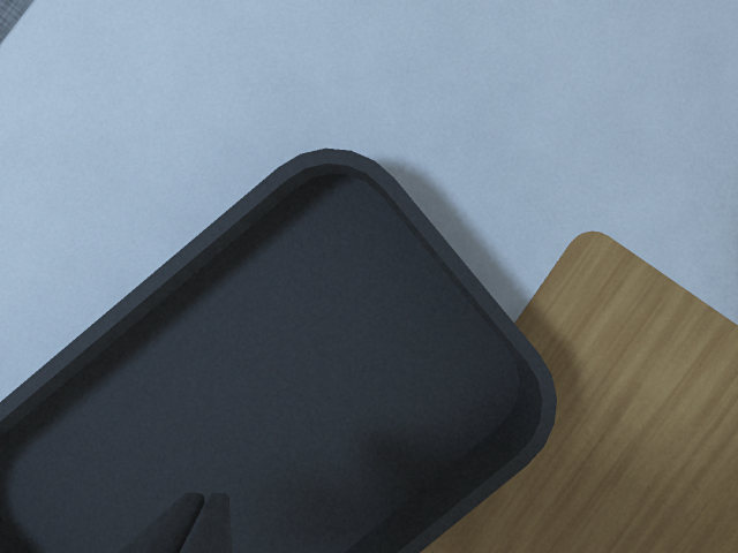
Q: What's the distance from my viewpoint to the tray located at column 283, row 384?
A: It's about 22.2 cm away.
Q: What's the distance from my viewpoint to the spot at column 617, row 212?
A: It's about 22.3 cm away.
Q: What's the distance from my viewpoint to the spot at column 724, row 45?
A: It's about 22.0 cm away.
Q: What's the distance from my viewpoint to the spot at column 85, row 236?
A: It's about 22.2 cm away.
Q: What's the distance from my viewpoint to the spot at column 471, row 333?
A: It's about 22.1 cm away.
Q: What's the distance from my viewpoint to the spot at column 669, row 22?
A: It's about 21.9 cm away.
